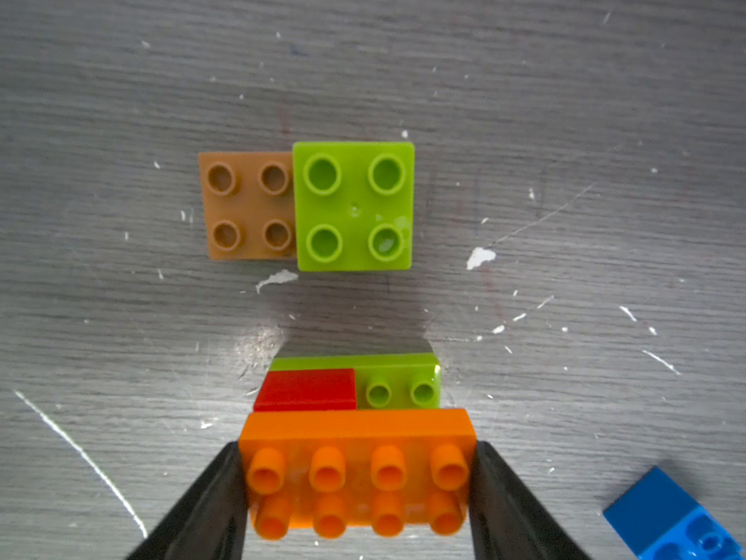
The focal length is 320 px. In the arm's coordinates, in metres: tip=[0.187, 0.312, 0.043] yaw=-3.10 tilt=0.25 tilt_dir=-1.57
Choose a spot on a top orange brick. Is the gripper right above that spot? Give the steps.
Top orange brick: pixel (357, 473)
Where the gripper would land: (370, 456)
Offset right in the picture ~ -0.004 m
Offset up in the picture ~ 0.001 m
Picture right, in the arm's axes = (cos(yaw), sin(yaw)) = (cos(-3.10), sin(-3.10)) = (-0.999, -0.042)
Picture up, in the arm's axes = (-sin(yaw), cos(yaw)) = (0.042, -0.999)
Move = offset right * picture right + offset up * picture up = -0.004 * (-0.999, -0.042) + 0.001 * (0.042, -0.999) = (0.004, -0.001) m
Target = tip + move = (0.187, 0.312) + (0.004, -0.001) = (0.191, 0.311) m
Distance to move = sqrt(0.004**2 + (-0.001)**2) = 0.004 m
Lined up (within 0.02 m)? 0.004 < 0.02, so yes
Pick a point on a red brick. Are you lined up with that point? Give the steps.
Red brick: pixel (305, 389)
Where the gripper would land: (370, 456)
Offset right in the picture ~ -0.022 m
Offset up in the picture ~ 0.011 m
Picture right, in the arm's axes = (cos(yaw), sin(yaw)) = (cos(-3.10), sin(-3.10)) = (-0.999, -0.042)
Picture up, in the arm's axes = (-sin(yaw), cos(yaw)) = (0.042, -0.999)
Move = offset right * picture right + offset up * picture up = -0.022 * (-0.999, -0.042) + 0.011 * (0.042, -0.999) = (0.022, -0.010) m
Target = tip + move = (0.187, 0.312) + (0.022, -0.010) = (0.209, 0.302) m
Distance to move = sqrt(0.022**2 + (-0.010)**2) = 0.024 m
Lined up (within 0.02 m)? 0.024 >= 0.02, so no
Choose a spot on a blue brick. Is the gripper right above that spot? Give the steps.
Blue brick: pixel (674, 525)
Where the gripper would land: (370, 456)
Offset right in the picture ~ 0.118 m
Offset up in the picture ~ -0.046 m
Picture right, in the arm's axes = (cos(yaw), sin(yaw)) = (cos(-3.10), sin(-3.10)) = (-0.999, -0.042)
Picture up, in the arm's axes = (-sin(yaw), cos(yaw)) = (0.042, -0.999)
Move = offset right * picture right + offset up * picture up = 0.118 * (-0.999, -0.042) + (-0.046) * (0.042, -0.999) = (-0.120, 0.041) m
Target = tip + move = (0.187, 0.312) + (-0.120, 0.041) = (0.067, 0.353) m
Distance to move = sqrt((-0.120)**2 + 0.041**2) = 0.127 m
Lined up (within 0.02 m)? 0.127 >= 0.02, so no
